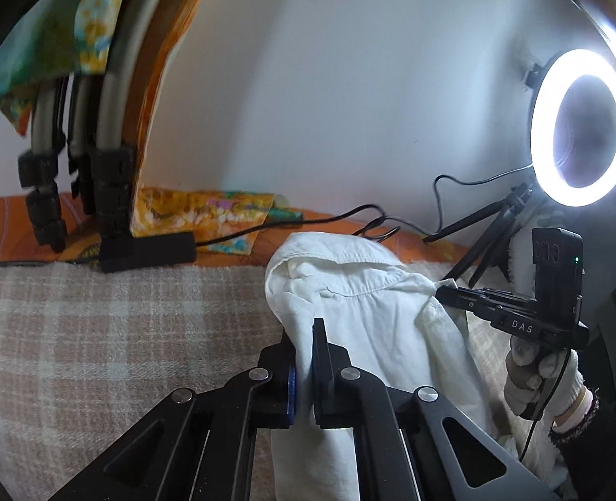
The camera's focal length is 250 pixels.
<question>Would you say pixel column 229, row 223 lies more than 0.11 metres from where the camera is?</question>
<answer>Yes.</answer>
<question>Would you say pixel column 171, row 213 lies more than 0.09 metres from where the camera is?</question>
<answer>Yes.</answer>
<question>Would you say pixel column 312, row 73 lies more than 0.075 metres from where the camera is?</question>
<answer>Yes.</answer>
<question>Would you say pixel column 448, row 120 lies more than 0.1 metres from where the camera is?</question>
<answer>Yes.</answer>
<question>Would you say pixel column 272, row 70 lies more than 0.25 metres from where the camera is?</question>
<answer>No.</answer>
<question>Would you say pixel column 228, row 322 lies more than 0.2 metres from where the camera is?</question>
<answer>No.</answer>
